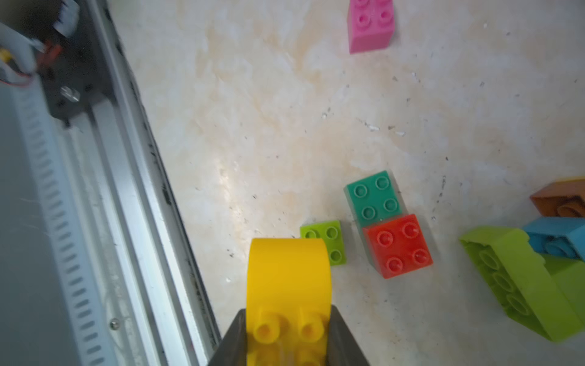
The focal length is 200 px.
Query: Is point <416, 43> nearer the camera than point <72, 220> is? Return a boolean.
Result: True
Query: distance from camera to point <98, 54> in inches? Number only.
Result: 9.9
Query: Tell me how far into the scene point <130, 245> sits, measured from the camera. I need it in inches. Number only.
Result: 9.3
